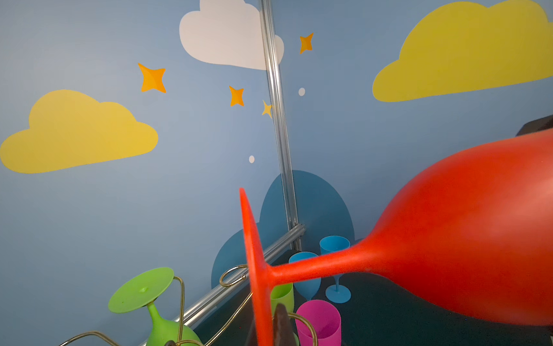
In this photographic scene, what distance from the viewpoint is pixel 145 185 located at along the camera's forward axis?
1.622 ft

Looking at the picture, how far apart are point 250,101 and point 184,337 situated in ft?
2.09

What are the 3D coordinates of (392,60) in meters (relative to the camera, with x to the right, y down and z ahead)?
(0.296, -0.267, 0.602)

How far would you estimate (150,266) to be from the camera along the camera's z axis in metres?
0.50

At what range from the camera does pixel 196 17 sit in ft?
1.94

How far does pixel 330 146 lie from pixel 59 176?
69.5 centimetres

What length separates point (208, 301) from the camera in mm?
581

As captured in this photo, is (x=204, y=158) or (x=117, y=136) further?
(x=204, y=158)

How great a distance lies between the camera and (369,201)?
0.72m

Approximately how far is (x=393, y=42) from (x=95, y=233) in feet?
2.63

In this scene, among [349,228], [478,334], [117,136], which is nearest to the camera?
[117,136]

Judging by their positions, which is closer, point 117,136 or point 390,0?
point 117,136

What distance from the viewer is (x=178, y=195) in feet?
1.83

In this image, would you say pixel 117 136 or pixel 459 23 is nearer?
pixel 117 136

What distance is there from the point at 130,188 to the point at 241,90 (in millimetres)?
426

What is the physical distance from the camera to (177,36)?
553mm

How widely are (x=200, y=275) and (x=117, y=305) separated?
1.317 feet

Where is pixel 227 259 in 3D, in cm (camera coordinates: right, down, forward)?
(-16.1, 26.6, 68.7)

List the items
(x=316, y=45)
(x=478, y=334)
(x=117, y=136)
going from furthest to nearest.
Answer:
(x=316, y=45), (x=478, y=334), (x=117, y=136)

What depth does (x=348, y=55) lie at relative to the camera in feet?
2.17

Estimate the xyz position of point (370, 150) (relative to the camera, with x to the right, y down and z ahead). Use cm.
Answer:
(28.3, -5.9, 68.5)

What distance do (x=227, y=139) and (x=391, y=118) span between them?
474mm

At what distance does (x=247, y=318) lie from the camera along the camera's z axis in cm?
60.5
